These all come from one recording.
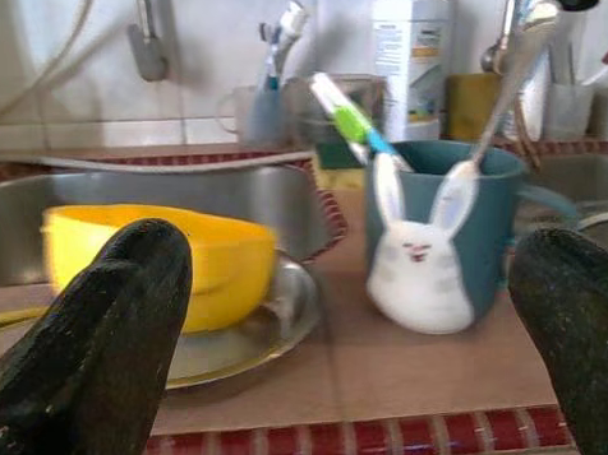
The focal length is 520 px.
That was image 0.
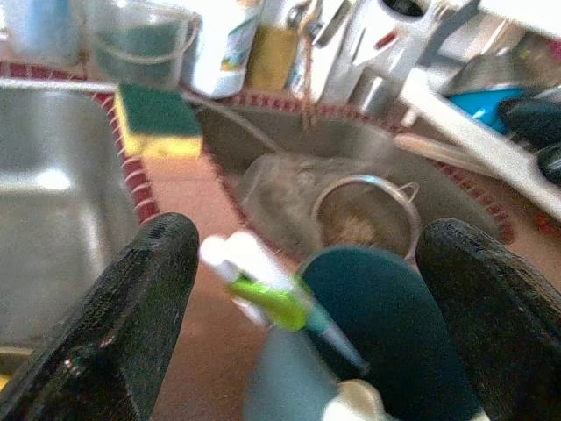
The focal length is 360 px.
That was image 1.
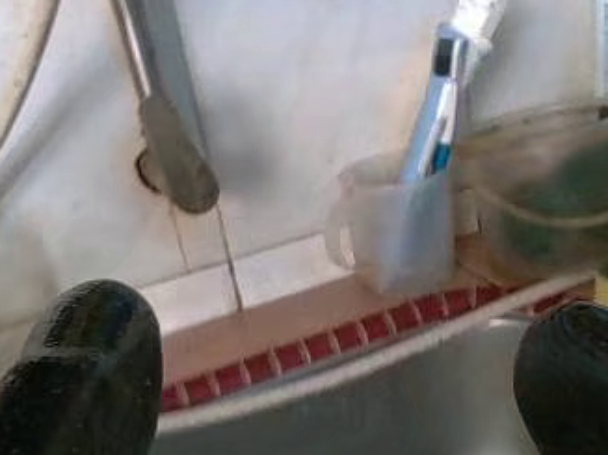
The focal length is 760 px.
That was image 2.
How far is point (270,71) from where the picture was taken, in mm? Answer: 474 millimeters
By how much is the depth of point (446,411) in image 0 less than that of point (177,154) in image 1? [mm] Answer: 106 millimeters
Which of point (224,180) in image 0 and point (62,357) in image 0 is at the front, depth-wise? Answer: Point (62,357) in image 0
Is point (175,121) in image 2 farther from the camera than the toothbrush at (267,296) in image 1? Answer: Yes
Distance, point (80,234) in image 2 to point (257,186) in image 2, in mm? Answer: 117 millimeters
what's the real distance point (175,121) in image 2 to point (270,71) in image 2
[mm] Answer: 108 millimeters
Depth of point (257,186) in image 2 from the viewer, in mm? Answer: 492 millimeters
